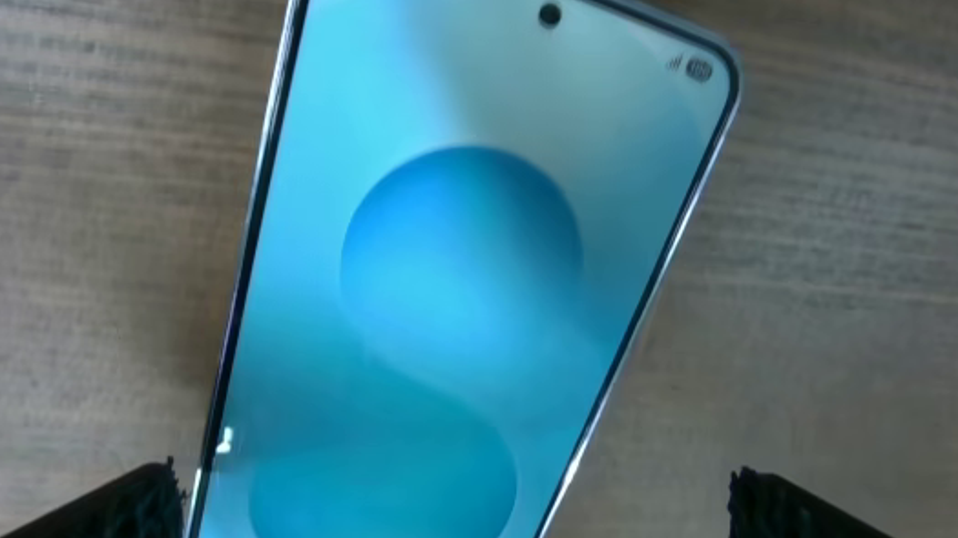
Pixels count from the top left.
Question: Shift needed to aim at the phone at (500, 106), excluding any forward motion? Use millimetres. Roughly is fine. Write numbers in words.
Answer: right by six millimetres and up by fifty-seven millimetres

Question: What's the approach-axis offset to the phone from the fingertips? Use millimetres. Roughly is fine. Write numbers in words.
Answer: twenty-four millimetres

